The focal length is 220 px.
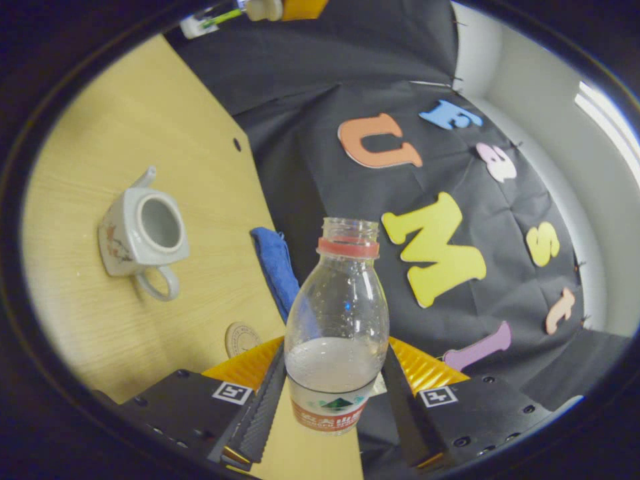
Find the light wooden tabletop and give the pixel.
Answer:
(111,134)

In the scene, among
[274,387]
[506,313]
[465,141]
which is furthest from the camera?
[465,141]

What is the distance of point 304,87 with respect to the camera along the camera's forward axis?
794mm

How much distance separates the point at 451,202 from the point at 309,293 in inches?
29.56

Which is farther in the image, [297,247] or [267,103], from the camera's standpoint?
[267,103]

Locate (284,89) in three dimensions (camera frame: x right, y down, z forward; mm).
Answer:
(-194, -820, 781)

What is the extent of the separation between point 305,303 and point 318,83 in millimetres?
1143

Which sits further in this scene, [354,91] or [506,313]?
[354,91]

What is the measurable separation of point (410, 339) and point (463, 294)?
244 mm

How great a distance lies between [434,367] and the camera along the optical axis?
8.3 centimetres

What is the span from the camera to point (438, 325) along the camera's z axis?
0.558 metres

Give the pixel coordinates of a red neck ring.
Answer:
(348, 248)

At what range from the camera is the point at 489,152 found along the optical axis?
717 mm

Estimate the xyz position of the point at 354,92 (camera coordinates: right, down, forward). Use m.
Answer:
(0.148, -0.838, 0.818)

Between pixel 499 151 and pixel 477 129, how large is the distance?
0.593 feet

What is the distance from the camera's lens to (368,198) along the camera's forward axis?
70.1 cm

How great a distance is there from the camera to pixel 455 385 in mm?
58

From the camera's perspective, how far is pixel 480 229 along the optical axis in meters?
0.625

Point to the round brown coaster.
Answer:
(241, 338)

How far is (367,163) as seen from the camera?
0.741 meters
